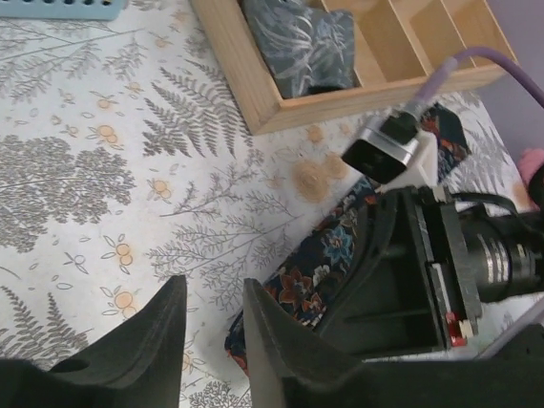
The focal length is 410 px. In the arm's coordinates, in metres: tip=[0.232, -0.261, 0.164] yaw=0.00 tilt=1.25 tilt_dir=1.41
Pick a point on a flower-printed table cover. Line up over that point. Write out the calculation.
Flower-printed table cover: at (47, 174)
Going straight down, the gripper lands at: (120, 329)
Error right in the image ~ -0.061 m
Error up in the image ~ 0.105 m
Image right, in the arm's axes = (cos(yaw), sin(yaw)) = (cos(0.00), sin(0.00)) = (1.000, 0.000)
Image up, in the arm's axes = (-sin(yaw), cos(yaw)) = (0.000, 1.000)
Move = error right * image right + error up * image up = -0.061 * (1.000, 0.000) + 0.105 * (0.000, 1.000) = (-0.061, 0.105) m
Target = tip + move = (0.232, -0.261) + (-0.061, 0.105) = (0.171, -0.156) m
Distance to move = sqrt((-0.061)**2 + 0.105**2) = 0.121 m
Lined up before moving (within 0.02 m)? 0.121 >= 0.02, so no
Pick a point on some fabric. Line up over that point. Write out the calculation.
Fabric: at (303, 284)
Going straight down, the gripper lands at: (120, 329)
Error right in the image ~ 0.131 m
Error up in the image ~ 0.037 m
Image right, in the arm's axes = (cos(yaw), sin(yaw)) = (cos(0.00), sin(0.00)) = (1.000, 0.000)
Image up, in the arm's axes = (-sin(yaw), cos(yaw)) = (0.000, 1.000)
Move = error right * image right + error up * image up = 0.131 * (1.000, 0.000) + 0.037 * (0.000, 1.000) = (0.131, 0.037) m
Target = tip + move = (0.232, -0.261) + (0.131, 0.037) = (0.363, -0.224) m
Distance to move = sqrt(0.131**2 + 0.037**2) = 0.136 m
Lined up before moving (within 0.02 m)? 0.136 >= 0.02, so no
